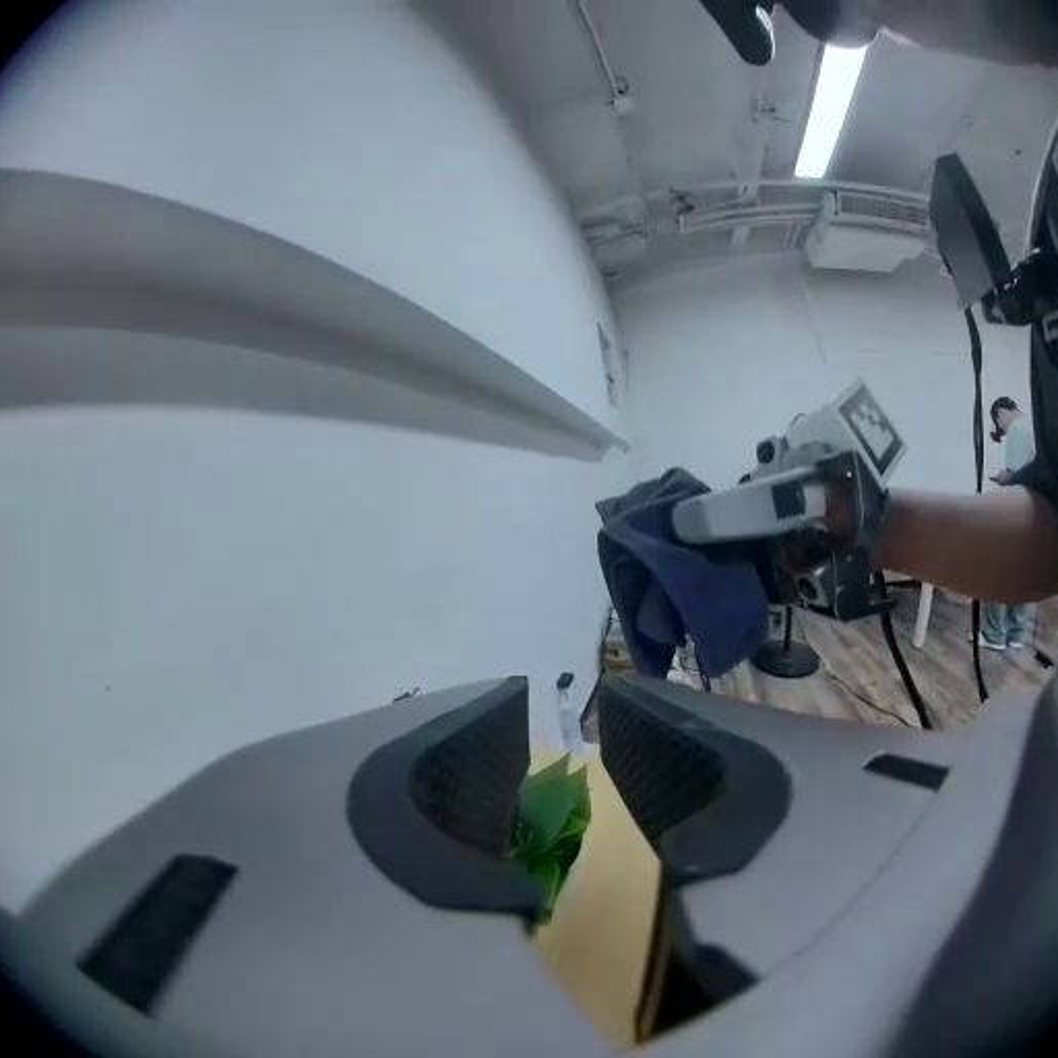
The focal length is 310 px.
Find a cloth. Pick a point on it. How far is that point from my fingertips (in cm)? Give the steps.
Where the fingertips would meet: pixel (580, 669), depth ≈ 11.0 cm
Cloth: pixel (672, 589), depth ≈ 16.6 cm
Ahead = object depth - fingertip depth = 16.6 - 11.0 = 5.6 cm
Right of the fingertips ≈ 5.5 cm
Down from the fingertips ≈ -1.8 cm
Straight-line distance = √(ahead² + right² + down²) = √(5.6² + 5.5² + (-1.8)²) = 8.1 cm
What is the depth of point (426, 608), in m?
0.62
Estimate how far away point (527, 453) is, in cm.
114.7
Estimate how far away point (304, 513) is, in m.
0.39
